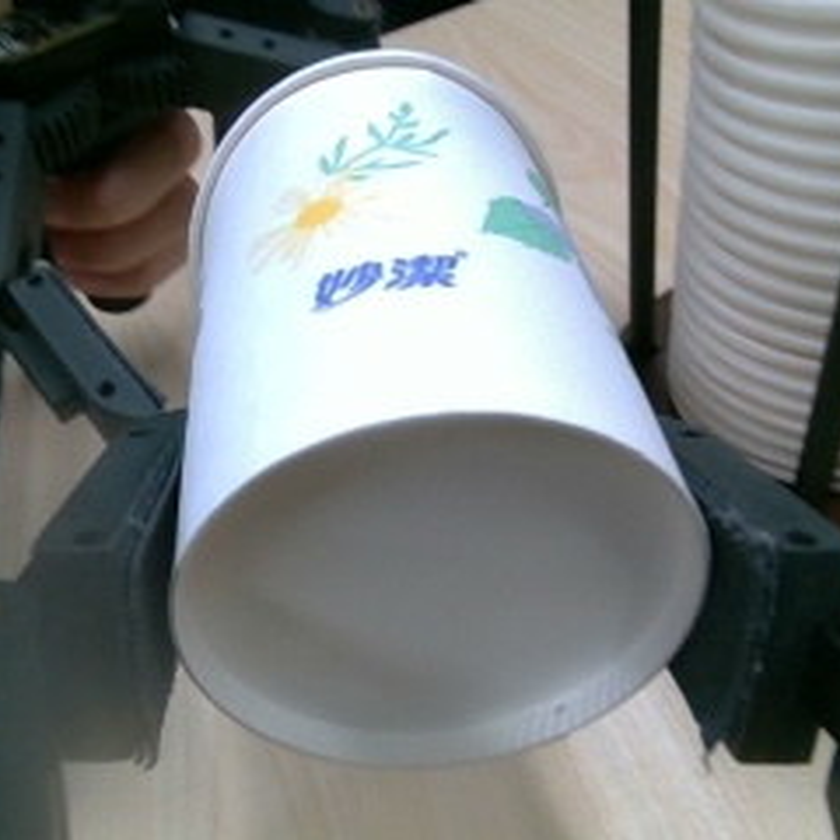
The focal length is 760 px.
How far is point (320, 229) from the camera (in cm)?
7.5
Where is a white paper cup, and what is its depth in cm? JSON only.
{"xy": [439, 561], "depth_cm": 6.3}
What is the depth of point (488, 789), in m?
0.151
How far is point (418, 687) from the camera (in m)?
0.074
